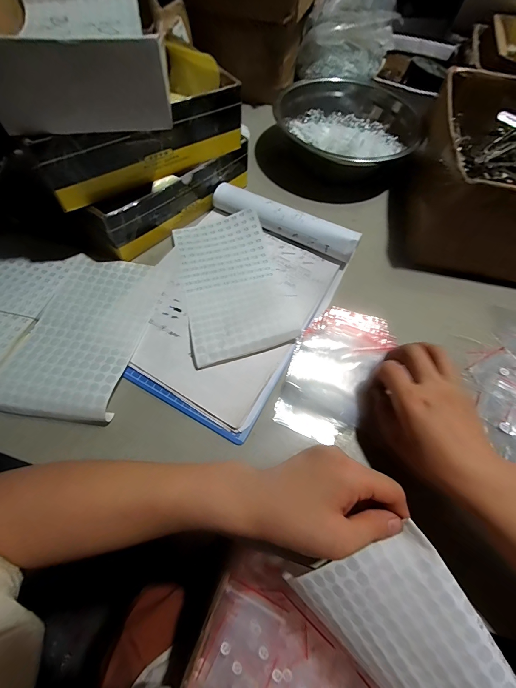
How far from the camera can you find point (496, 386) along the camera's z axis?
13.75 inches

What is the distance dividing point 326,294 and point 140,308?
238 mm

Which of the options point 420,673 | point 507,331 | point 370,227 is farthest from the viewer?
point 370,227

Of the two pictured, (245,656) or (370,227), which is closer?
(245,656)

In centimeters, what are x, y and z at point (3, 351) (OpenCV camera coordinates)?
(-27.8, 0.9, 32.2)

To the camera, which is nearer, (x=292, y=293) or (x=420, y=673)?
(x=420, y=673)

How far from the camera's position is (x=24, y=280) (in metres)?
0.364

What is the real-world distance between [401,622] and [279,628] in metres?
0.141

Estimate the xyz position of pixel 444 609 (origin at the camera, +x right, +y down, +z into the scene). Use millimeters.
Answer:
(138, 196, 217)

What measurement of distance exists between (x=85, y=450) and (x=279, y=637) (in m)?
0.274

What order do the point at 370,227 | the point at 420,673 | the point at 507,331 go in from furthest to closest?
the point at 370,227 → the point at 507,331 → the point at 420,673

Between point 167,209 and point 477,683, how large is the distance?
1.750 ft

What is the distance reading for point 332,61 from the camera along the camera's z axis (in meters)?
0.586

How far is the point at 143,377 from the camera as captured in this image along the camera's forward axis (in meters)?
0.329

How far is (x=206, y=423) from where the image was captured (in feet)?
1.021

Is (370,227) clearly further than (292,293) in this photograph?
Yes

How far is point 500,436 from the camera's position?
0.326 metres

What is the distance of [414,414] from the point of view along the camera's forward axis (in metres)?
0.261

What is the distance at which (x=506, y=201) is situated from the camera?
342 millimetres

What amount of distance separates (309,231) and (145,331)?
0.254 meters

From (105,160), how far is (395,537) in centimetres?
45.7

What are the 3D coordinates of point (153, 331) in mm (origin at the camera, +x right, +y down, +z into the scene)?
(-124, -14, 348)

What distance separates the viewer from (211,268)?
15.78 inches
